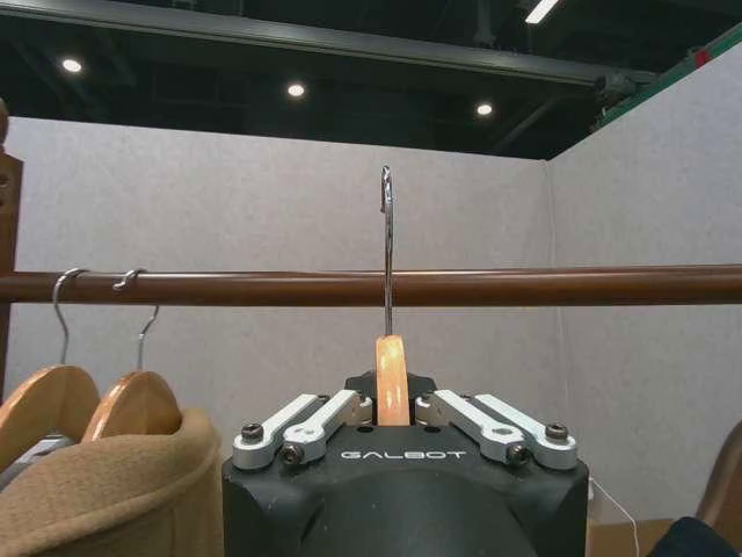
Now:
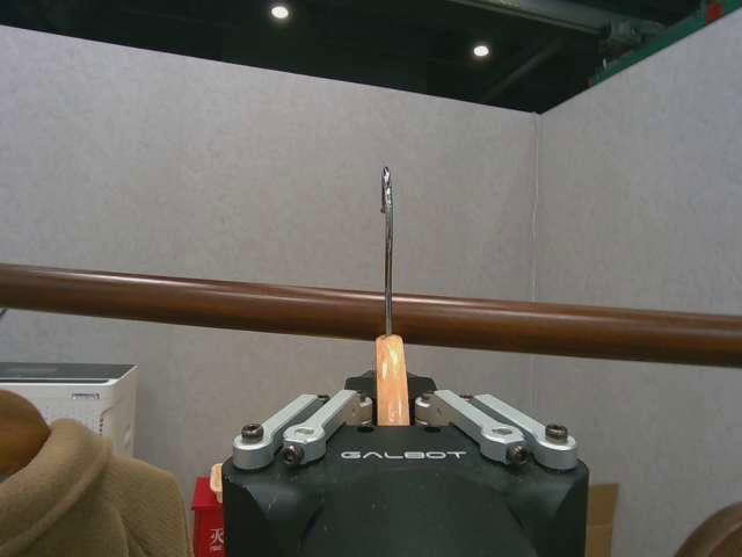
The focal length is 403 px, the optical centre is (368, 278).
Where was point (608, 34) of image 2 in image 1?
[603, 85]
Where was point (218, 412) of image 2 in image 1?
hidden
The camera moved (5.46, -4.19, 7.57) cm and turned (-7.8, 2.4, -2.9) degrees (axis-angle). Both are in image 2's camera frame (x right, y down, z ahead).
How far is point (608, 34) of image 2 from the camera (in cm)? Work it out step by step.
In image 1: (603, 85)
Lens distortion: small
Without the rotation = (603, 85) rotated by (7.8, -2.4, 2.9) degrees = (609, 31)
Parallax in y = 31 - 34 = -3 px, too small to triangulate
Depth by eye ≈ 310.4 cm
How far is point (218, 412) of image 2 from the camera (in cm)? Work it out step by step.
In image 1: hidden, so can't triangulate
Depth by eye ≈ 137.9 cm
